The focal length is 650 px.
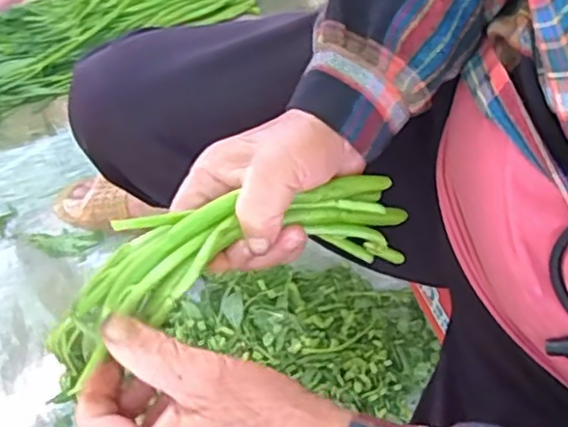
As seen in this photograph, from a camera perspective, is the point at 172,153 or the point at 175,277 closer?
the point at 175,277

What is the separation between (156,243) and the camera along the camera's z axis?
0.338 meters

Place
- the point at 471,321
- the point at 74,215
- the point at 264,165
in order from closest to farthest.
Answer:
the point at 264,165 → the point at 471,321 → the point at 74,215

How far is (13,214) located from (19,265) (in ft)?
0.298

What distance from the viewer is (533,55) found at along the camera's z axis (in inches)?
12.63

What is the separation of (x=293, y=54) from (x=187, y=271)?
0.652 ft

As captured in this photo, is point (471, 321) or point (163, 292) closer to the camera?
point (163, 292)

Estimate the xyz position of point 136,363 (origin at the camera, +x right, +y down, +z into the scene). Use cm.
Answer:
(-6.6, 6.8, 30.7)

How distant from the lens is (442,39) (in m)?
0.350

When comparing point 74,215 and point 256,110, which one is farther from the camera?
point 74,215

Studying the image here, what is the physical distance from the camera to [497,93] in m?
0.330

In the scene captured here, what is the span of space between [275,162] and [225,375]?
0.342 feet

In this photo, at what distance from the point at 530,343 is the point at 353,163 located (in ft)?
0.459

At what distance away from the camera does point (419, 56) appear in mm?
355

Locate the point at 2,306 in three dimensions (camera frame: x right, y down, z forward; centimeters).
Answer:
(-35.0, 11.7, 87.1)

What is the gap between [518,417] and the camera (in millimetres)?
392

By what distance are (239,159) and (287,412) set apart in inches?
5.11

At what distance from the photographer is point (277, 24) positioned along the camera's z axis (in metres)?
0.465

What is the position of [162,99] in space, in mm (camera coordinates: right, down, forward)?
(-81, -77, 455)

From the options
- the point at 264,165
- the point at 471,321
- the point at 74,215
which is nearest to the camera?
the point at 264,165

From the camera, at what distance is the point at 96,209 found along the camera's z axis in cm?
89.5

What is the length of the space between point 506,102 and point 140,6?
0.795 m

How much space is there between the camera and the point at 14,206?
95.8 centimetres
